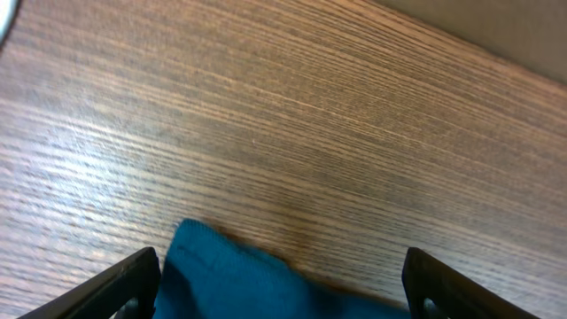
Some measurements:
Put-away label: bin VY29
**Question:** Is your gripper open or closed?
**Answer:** It is open.

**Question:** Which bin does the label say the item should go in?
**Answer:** Bin VY29

**Question:** Point (x=108, y=177) — depth in cm? Leave out the unit.
**Answer:** 11.5

**Question:** depth of the dark blue shirt @ (x=239, y=283)
(in cm) Leave out the unit.
**Answer:** 11.6

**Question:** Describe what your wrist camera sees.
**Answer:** A piece of dark blue fabric lies on a brown wood-grain surface, with two black gripper fingertips showing at the bottom of the view.

**Question:** How far apart, point to point, are the dark blue shirt @ (x=239, y=283) and point (x=423, y=130) in cm? Leave out the unit.
**Answer:** 11.5

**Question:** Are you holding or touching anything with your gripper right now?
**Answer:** Nothing is gripped between the fingers, though they are over or near the dark blue fabric.

